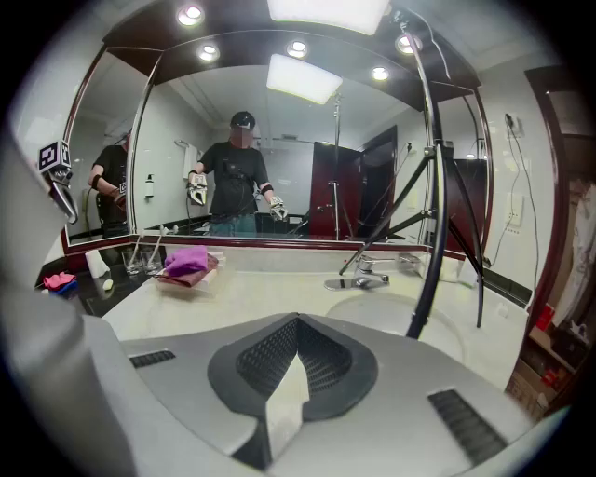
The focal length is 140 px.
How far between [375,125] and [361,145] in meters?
0.38

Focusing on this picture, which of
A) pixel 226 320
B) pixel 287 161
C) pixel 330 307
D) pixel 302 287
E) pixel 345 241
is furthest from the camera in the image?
pixel 287 161

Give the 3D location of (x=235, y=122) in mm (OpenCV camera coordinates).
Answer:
(-530, -980, 884)

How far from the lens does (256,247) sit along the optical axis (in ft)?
1.63

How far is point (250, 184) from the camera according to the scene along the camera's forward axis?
1118mm

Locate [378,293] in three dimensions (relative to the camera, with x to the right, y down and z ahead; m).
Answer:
(0.274, 0.179, 0.433)

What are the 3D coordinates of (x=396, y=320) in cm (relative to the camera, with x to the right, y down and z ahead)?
(26.1, 21.2, 30.5)

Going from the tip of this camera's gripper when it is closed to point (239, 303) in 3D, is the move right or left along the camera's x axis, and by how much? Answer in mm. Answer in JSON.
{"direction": "left", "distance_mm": 157}

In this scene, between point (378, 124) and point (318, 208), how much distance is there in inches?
51.31

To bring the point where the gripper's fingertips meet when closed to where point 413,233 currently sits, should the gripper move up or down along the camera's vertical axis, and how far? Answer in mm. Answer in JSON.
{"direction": "up", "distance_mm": 119}

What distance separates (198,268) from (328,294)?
39.6 cm

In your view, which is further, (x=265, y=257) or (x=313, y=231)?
(x=313, y=231)

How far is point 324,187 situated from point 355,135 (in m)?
0.88

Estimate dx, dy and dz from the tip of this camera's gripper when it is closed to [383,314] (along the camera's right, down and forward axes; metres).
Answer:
(0.239, 0.150, 0.224)

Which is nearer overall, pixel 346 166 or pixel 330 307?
pixel 330 307

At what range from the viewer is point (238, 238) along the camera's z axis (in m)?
0.49

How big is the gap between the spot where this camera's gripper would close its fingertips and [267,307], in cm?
27.8

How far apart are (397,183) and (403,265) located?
0.92 meters

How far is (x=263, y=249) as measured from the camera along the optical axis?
0.50 meters

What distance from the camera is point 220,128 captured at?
1463 mm

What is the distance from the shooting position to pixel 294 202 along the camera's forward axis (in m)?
2.54

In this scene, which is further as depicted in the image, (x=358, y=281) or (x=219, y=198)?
(x=219, y=198)

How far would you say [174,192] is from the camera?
1.01 metres

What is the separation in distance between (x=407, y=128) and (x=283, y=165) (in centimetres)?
194.3

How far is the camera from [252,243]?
1.619 ft

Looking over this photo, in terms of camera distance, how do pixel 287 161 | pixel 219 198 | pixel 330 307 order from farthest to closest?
pixel 287 161, pixel 219 198, pixel 330 307

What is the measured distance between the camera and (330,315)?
1.093 feet
